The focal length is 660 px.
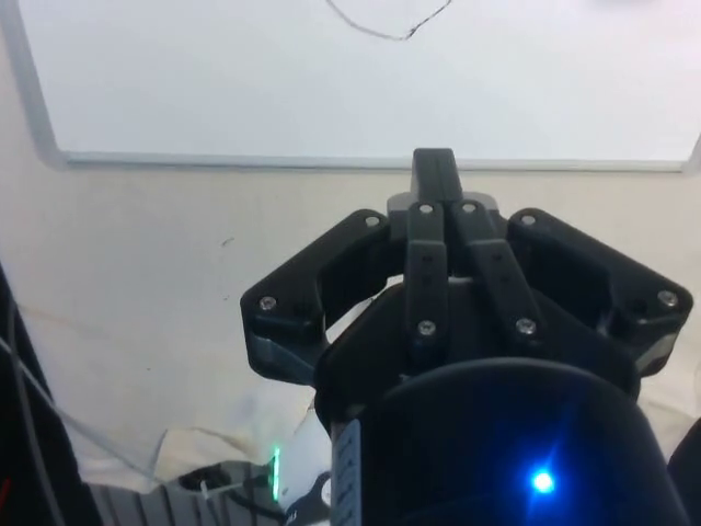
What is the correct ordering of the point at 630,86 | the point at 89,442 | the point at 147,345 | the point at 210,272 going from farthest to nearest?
the point at 89,442, the point at 147,345, the point at 210,272, the point at 630,86

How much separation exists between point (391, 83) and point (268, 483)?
60.4 centimetres

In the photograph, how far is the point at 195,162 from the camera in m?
0.589

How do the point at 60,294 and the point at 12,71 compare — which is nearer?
the point at 12,71

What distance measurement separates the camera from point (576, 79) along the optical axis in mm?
549

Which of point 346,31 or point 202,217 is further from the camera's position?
point 202,217

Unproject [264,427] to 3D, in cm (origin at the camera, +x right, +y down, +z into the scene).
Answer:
(-11.3, 19.7, 85.6)

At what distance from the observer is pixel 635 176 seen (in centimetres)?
61.7

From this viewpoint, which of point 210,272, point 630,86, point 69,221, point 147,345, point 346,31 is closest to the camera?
point 346,31

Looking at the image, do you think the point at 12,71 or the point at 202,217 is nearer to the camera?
the point at 12,71

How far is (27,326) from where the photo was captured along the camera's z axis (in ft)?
2.364

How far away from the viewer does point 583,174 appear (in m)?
0.613

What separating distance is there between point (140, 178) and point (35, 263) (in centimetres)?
15.8

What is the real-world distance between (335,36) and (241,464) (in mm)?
593

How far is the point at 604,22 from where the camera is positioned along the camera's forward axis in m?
0.518

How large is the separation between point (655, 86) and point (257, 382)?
52.0cm

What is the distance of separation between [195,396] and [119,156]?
1.115 feet

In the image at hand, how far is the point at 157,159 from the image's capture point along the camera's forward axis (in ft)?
1.917

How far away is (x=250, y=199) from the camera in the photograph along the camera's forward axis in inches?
24.49

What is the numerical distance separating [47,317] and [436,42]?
19.26 inches

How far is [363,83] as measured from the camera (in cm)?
54.5

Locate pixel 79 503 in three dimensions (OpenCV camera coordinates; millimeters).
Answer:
(-390, 327, 960)

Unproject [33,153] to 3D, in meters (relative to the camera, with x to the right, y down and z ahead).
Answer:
(-0.275, -0.104, 0.580)
